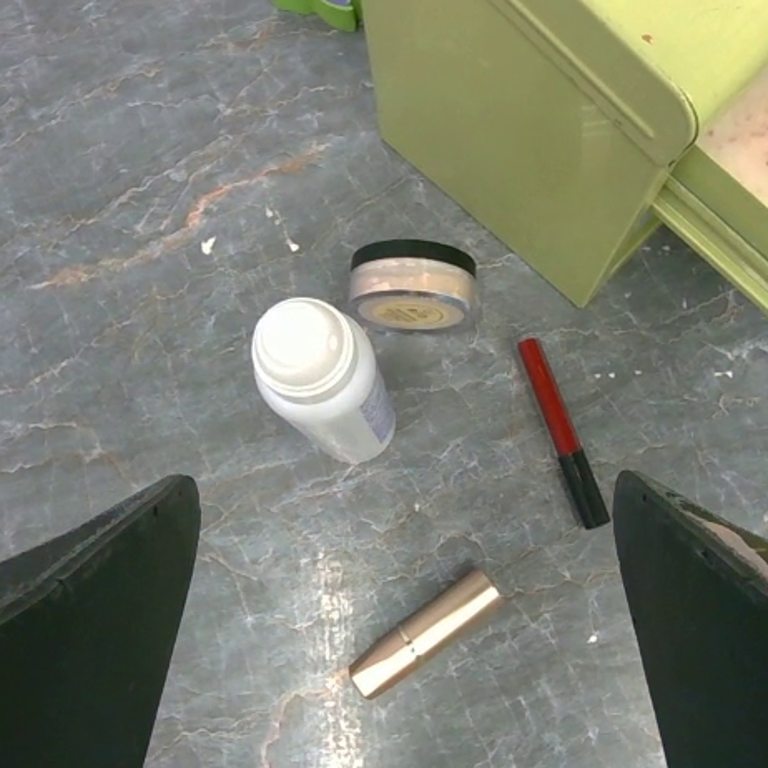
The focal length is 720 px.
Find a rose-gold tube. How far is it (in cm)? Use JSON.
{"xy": [471, 599], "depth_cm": 33.8}
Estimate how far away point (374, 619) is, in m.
0.354
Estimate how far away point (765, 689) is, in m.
0.086
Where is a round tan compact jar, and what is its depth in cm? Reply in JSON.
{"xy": [413, 275], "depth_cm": 32.5}
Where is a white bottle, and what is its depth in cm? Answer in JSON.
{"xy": [320, 383], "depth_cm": 23.4}
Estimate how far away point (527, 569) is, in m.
0.356
